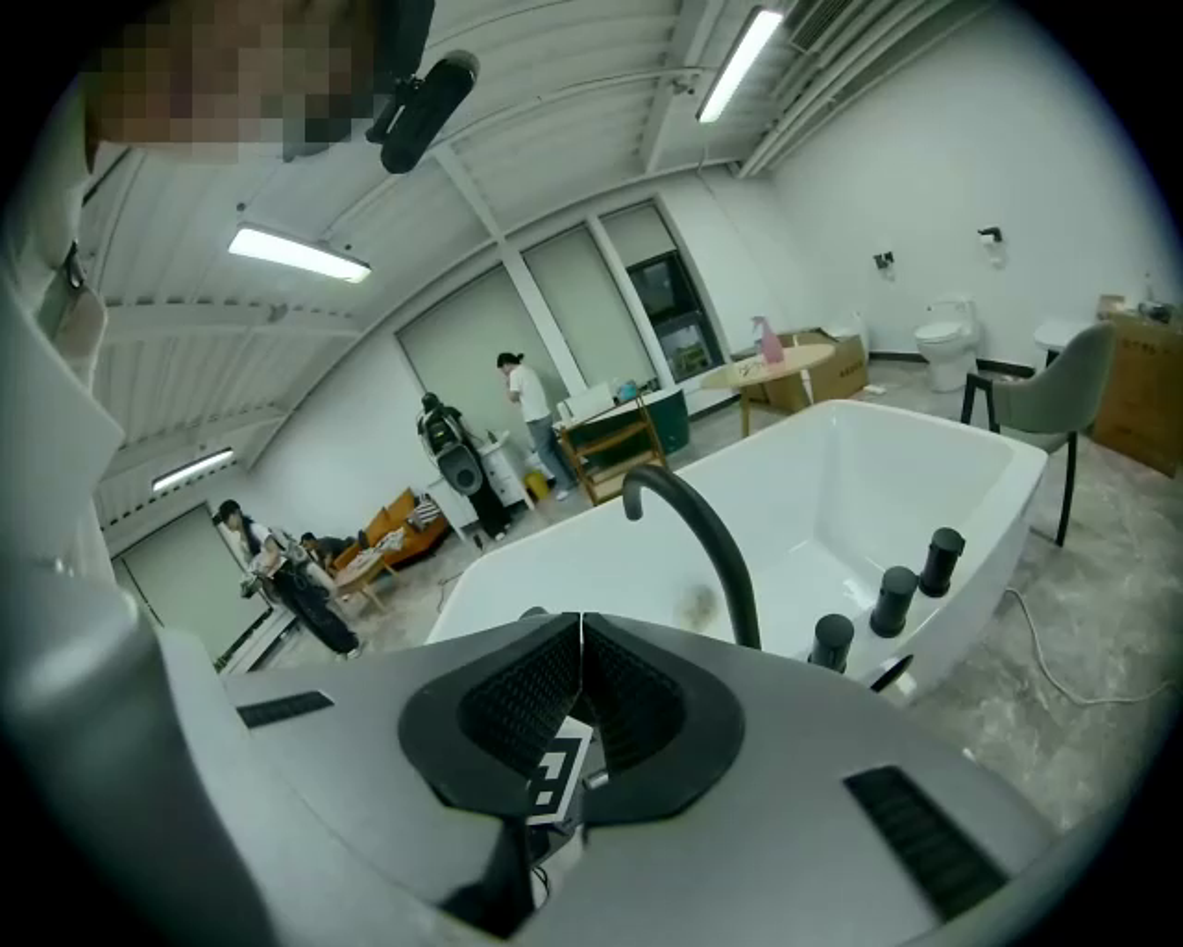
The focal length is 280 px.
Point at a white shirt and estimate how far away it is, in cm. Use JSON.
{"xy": [524, 380], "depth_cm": 239.5}
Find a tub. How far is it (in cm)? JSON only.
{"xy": [840, 494], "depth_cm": 74.5}
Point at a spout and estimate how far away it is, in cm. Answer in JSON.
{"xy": [729, 563], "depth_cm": 19.4}
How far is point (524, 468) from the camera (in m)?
3.010
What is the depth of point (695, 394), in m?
2.919
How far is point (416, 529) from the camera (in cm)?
269.3
